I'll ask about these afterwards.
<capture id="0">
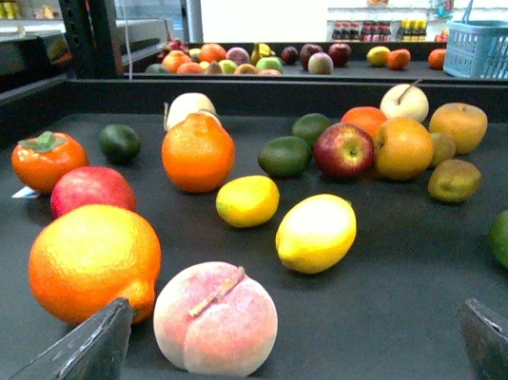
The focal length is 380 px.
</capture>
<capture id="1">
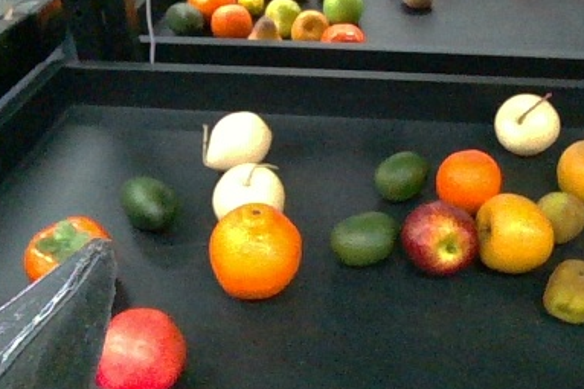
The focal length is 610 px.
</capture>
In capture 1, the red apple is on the left.
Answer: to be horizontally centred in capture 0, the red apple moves left.
